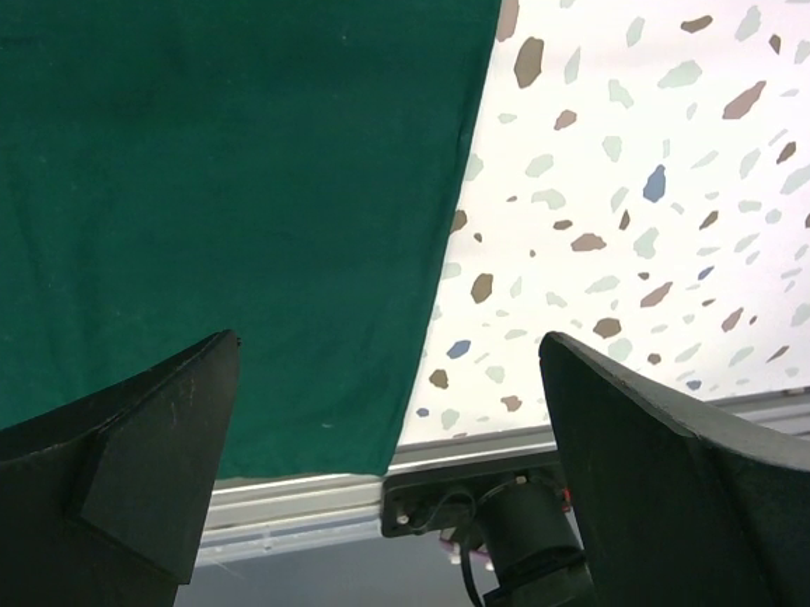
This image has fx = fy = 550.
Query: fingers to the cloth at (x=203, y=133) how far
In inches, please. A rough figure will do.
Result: 5 inches
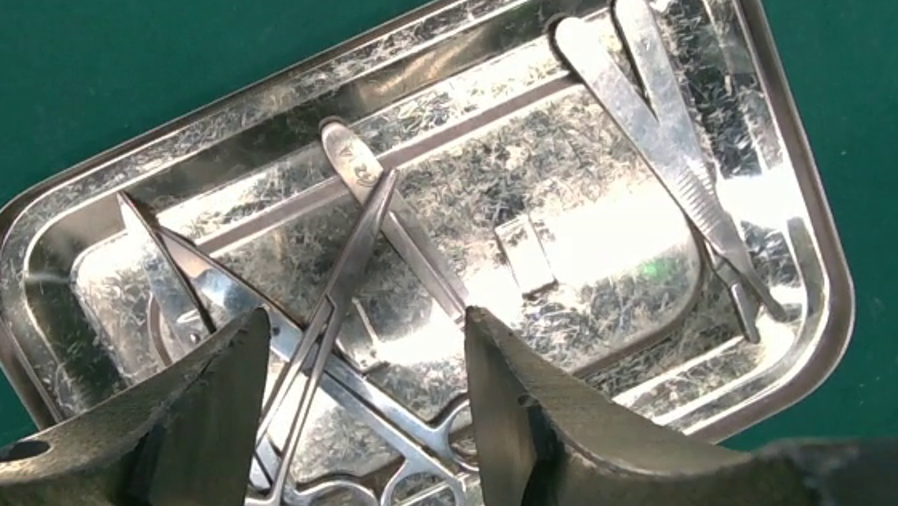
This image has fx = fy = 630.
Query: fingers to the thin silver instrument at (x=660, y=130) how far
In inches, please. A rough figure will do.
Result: 4 inches
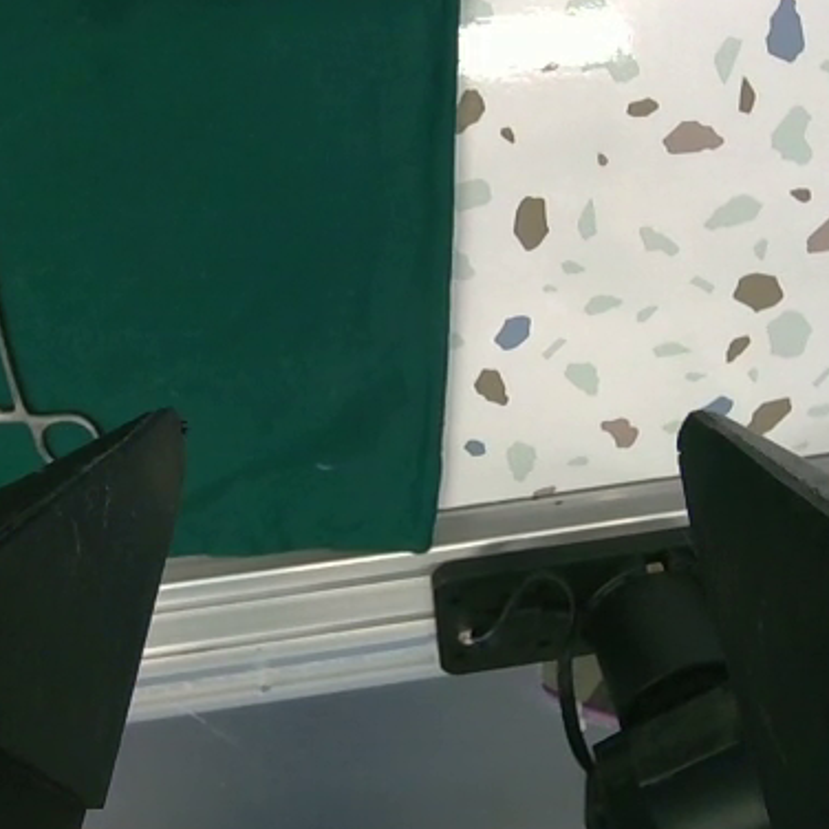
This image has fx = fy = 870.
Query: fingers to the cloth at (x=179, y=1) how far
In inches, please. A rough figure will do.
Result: 7 inches
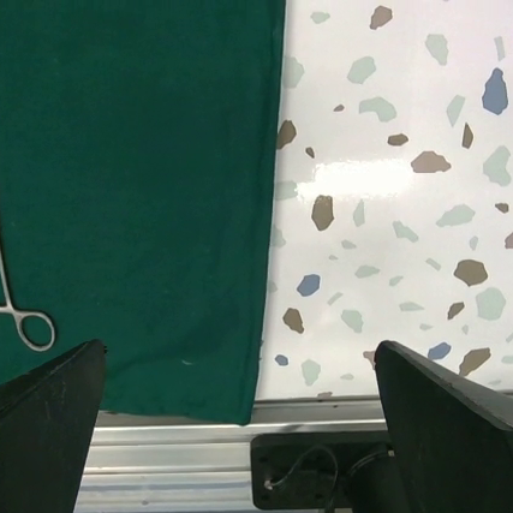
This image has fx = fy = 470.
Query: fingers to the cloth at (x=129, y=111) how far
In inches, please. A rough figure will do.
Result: 6 inches
